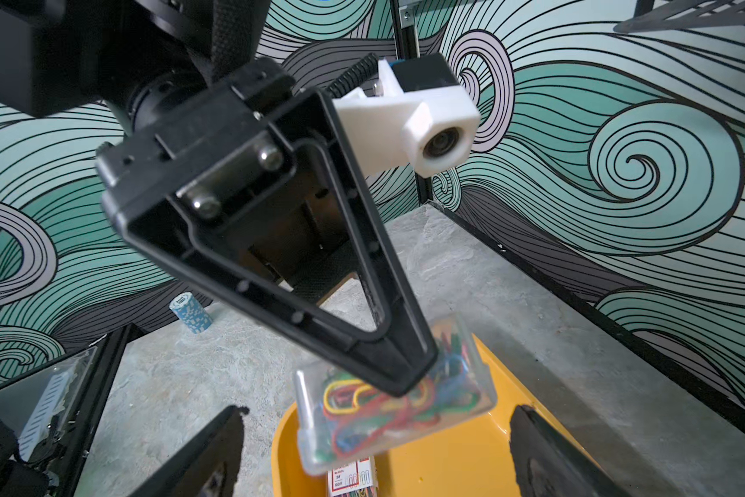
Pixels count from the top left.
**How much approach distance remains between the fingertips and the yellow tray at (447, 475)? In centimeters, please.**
Looks like 11.5 centimeters.

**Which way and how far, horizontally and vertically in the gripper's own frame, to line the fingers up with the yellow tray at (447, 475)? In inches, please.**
Shift 3.0 inches to the right and 9.3 inches down.

